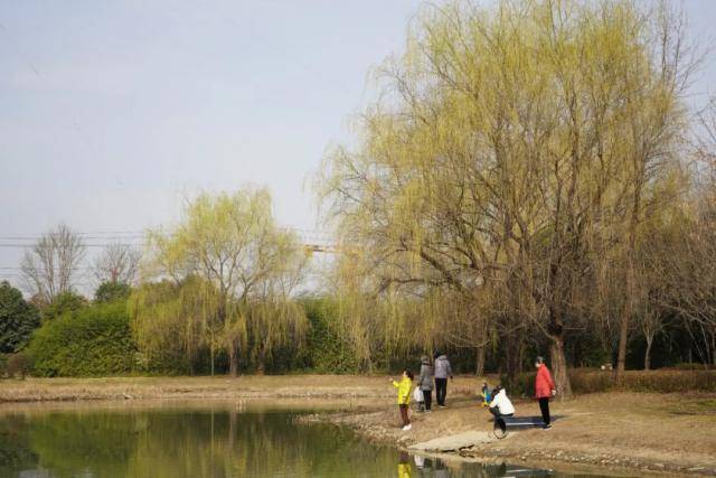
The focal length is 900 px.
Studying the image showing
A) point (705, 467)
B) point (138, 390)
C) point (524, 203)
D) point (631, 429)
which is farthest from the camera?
point (138, 390)

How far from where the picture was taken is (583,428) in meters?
18.2

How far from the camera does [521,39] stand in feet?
74.3

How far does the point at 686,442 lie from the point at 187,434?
13673 mm

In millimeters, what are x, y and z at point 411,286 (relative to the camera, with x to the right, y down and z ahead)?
(1431, 1265, 24234)

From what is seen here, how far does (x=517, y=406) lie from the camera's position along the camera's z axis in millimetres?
23406

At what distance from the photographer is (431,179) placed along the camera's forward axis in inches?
894

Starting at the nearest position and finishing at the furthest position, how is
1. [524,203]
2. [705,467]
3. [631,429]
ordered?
[705,467], [631,429], [524,203]

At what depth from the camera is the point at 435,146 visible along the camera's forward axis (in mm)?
22688

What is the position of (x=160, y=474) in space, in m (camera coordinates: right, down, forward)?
(-3.84, 4.57, 17.52)

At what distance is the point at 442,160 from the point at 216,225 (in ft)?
76.2

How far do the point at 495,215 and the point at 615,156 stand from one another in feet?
10.7

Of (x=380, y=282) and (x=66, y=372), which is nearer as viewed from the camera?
(x=380, y=282)

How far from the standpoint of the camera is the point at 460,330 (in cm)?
2419

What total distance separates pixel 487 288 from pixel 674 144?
5948 millimetres

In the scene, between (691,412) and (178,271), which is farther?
(178,271)

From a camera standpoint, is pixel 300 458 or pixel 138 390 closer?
pixel 300 458

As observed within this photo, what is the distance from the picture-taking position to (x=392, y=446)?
2072 cm

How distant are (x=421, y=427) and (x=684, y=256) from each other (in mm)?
7716

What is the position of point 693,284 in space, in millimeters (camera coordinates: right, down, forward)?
(7941, 1087, 21328)

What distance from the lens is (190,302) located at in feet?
139

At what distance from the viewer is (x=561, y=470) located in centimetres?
1572

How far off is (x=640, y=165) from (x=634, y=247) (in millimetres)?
2042
